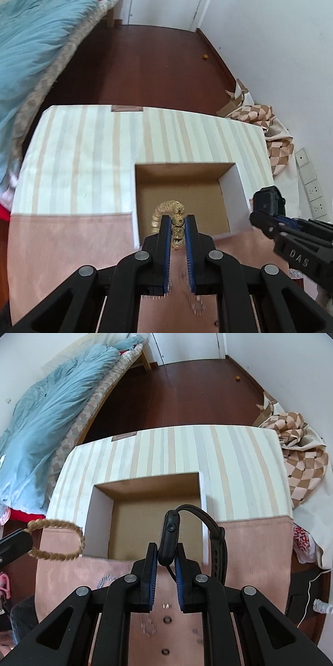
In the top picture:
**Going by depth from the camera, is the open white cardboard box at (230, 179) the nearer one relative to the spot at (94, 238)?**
No

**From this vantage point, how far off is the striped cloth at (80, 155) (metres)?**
0.328m

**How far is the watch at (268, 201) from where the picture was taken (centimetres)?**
18.6cm

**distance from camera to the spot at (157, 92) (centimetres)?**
112.3cm

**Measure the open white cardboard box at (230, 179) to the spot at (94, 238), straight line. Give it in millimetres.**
259mm

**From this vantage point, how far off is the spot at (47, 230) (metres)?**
0.249m

